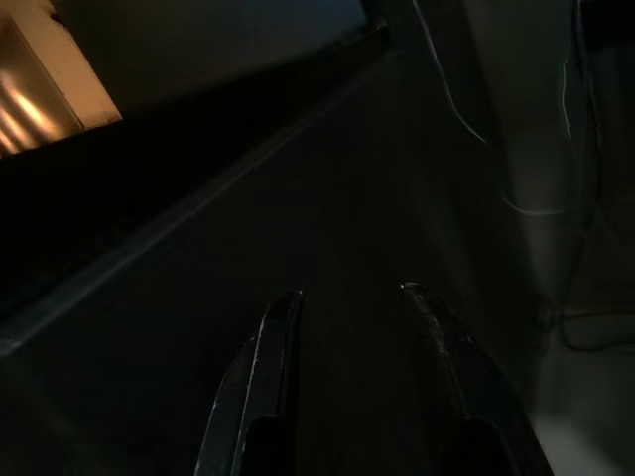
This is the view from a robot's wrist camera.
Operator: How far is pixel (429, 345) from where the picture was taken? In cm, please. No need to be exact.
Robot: 8 cm
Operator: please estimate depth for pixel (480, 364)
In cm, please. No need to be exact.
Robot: 7 cm
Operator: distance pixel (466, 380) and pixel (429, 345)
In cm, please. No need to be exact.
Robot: 1 cm
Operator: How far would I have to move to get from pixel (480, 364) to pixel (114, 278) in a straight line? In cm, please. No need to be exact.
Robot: 9 cm
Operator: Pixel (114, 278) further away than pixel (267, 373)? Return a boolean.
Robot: True
